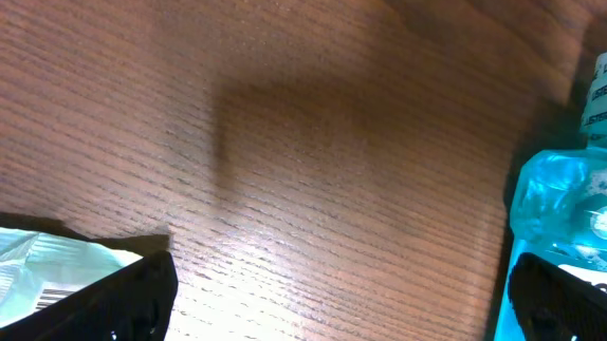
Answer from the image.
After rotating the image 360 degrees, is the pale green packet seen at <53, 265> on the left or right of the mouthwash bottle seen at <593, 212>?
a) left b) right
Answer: a)
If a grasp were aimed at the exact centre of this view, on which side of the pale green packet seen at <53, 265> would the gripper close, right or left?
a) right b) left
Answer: a)
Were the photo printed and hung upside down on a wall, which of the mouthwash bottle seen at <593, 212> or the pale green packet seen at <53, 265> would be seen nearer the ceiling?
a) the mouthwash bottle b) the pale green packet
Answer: b)
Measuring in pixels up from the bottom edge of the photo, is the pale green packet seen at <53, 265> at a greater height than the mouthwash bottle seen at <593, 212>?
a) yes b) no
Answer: b)
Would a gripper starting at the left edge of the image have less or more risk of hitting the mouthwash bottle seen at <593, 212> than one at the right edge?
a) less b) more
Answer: a)
